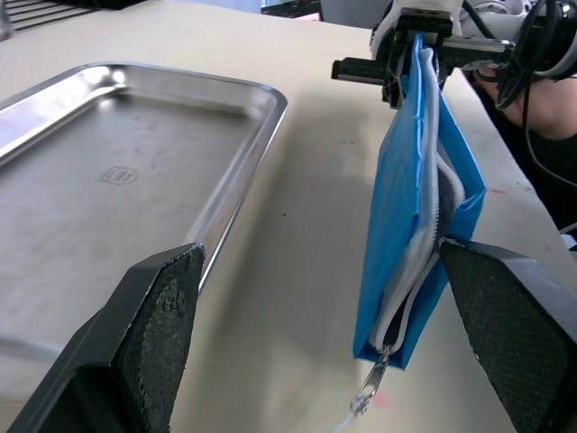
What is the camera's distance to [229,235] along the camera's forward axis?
215mm

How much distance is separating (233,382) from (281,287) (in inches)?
2.14

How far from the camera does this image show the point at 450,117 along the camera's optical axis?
0.116m

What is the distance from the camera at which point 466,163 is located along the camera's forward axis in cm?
10.2

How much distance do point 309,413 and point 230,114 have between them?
0.273m

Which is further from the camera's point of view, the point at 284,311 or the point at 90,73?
the point at 90,73

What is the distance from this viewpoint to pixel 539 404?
0.206 feet

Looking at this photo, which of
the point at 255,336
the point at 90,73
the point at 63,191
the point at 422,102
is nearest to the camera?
the point at 422,102

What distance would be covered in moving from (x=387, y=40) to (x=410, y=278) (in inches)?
8.46

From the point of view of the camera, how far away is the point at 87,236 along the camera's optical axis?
0.696 ft

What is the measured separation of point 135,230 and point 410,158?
0.563 ft

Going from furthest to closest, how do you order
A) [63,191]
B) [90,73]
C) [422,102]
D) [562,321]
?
[90,73] → [63,191] → [422,102] → [562,321]

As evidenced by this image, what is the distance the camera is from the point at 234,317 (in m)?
0.174

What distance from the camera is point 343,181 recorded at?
0.269 metres

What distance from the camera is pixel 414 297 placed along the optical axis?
113 millimetres

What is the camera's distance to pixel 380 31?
10.51 inches

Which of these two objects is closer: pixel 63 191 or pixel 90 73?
pixel 63 191

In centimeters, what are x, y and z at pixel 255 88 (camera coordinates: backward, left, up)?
(-33.8, 3.2, 12.0)

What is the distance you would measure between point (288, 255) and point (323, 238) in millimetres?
26

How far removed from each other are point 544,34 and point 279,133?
225mm

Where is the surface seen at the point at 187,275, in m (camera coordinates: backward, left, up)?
(-0.089, 0.025, -0.015)

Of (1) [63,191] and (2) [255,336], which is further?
(1) [63,191]

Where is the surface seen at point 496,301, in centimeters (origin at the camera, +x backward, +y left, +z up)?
(-7.5, -4.4, -1.8)
